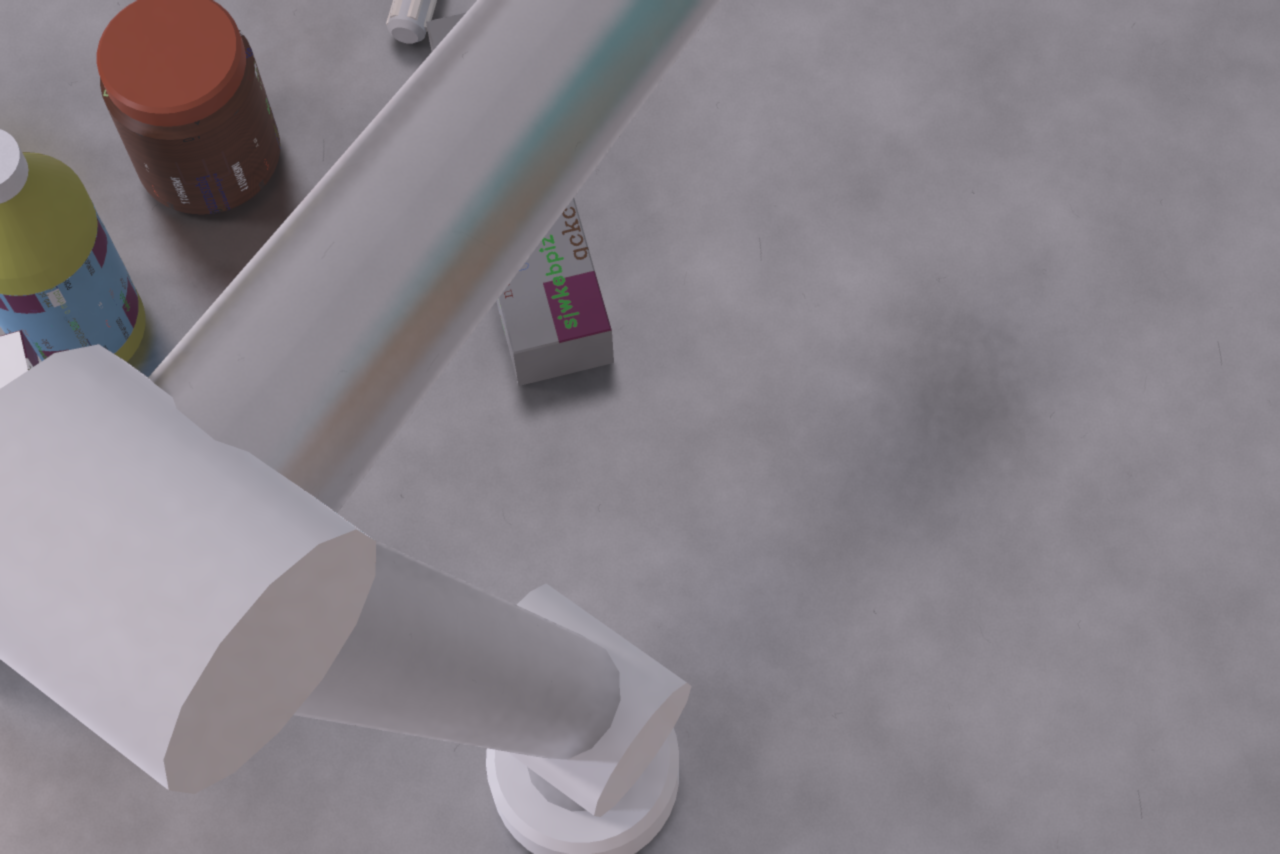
Looking through the camera, the jar @ (188, 104) is about 97.2 centimeters away.
Looking through the camera, the surface at (482, 126) is about 48.6 centimeters away.
Between the surface at (119, 674) and the surface at (61, 720), the one closer to the camera is the surface at (119, 674).
